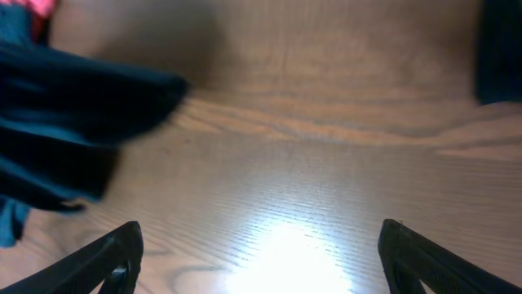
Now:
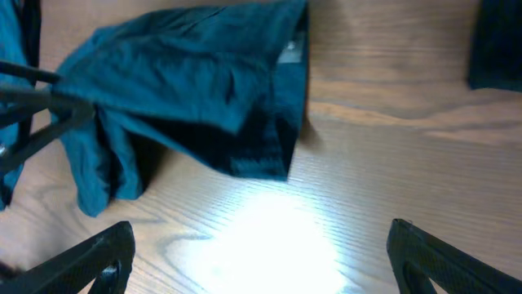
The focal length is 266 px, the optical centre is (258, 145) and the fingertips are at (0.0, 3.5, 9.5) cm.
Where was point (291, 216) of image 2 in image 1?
[301, 243]
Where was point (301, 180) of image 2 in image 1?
[309, 205]
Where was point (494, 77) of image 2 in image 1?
[504, 91]
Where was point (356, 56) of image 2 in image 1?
[356, 77]
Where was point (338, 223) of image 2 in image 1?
[350, 250]
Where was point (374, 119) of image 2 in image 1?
[381, 140]
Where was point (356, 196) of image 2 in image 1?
[368, 221]
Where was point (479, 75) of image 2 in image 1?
[489, 89]
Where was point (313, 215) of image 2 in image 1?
[324, 242]
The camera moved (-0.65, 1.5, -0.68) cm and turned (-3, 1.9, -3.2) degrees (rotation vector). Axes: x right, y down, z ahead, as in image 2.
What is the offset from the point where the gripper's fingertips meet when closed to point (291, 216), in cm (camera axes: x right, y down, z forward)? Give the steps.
In image 1: (301, 243)
Lens distortion: small, but the shift is too small to rely on once the turn is undone
Depth ≈ 32.2 cm
Right of the camera = (x - centre x) × depth / focal length = (291 - 258) × 32.2 / 266 = 4.0 cm
Down from the camera = (y - centre y) × depth / focal length = (216 - 145) × 32.2 / 266 = 8.6 cm
Offset = (right, down, depth) - fingertips = (4.0, 8.6, 32.2) - (0.0, 3.5, 9.5) = (4.0, 5.1, 22.7) cm
Between the fingers? no
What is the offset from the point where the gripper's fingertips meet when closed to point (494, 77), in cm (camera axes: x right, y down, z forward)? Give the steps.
In image 1: (504, 91)
Lens distortion: small
With the camera's turn undone = (504, 91) rotated by (3, -1.9, 3.2) degrees = (493, 92)
Parallax in y = 92 - 77 = 15 px
Pixels from centre = 92 - 145 = -53 px
Depth = (focal length × move down - pixels from centre × move ahead) / parallax = (266 × 1.5 - (-53) × (-0.68)) / 15 = (399 - 36.04) / 15 = 362.96 / 15 = 24.2 cm
Right of the camera ≈ 21.8 cm
Down from the camera ≈ -6.3 cm
Offset = (right, down, depth) - fingertips = (21.8, -6.3, 24.2) - (0.0, 3.5, 9.5) = (21.8, -9.8, 14.7) cm
Between the fingers? no
